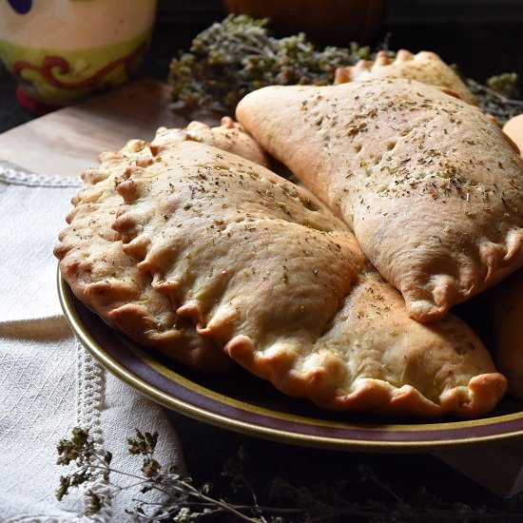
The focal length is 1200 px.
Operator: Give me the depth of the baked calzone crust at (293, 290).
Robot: Its depth is about 18.8 in.
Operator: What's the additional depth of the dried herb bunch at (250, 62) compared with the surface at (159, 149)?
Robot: About 7.7 in.
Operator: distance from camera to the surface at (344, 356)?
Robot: Its depth is about 18.5 in.
